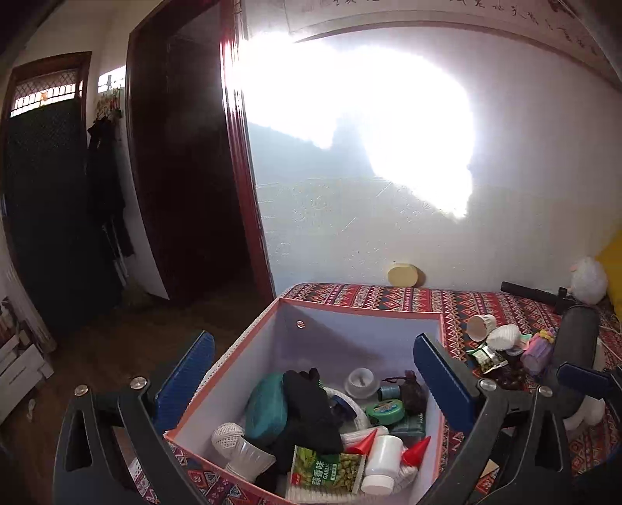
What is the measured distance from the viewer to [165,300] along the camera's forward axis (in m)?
1.468

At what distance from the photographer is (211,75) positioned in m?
0.667

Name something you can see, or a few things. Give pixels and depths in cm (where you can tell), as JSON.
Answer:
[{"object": "green snack packet", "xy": [329, 470]}, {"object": "teal pouch", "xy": [266, 408], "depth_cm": 28.6}, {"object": "black glove", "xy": [311, 412], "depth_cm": 26.3}]

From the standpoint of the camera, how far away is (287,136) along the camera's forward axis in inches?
26.94

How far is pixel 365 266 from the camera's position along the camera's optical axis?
2.507 ft

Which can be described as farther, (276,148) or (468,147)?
(276,148)

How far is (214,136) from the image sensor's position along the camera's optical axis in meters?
0.780

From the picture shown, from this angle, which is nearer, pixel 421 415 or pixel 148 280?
pixel 421 415

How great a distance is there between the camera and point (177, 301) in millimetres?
1384

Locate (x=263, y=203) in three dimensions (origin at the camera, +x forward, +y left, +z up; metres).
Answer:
(0.819, 0.167, 0.210)

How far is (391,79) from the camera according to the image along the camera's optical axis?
0.489 m

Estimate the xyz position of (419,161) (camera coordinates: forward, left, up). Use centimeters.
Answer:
(56.7, -29.8, 28.0)

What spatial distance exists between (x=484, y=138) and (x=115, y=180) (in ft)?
6.250

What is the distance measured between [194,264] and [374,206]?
0.963 metres

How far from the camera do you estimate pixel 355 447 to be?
0.745ft

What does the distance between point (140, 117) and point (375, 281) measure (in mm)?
1435

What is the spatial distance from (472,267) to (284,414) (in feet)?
2.158

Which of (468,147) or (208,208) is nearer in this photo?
(468,147)
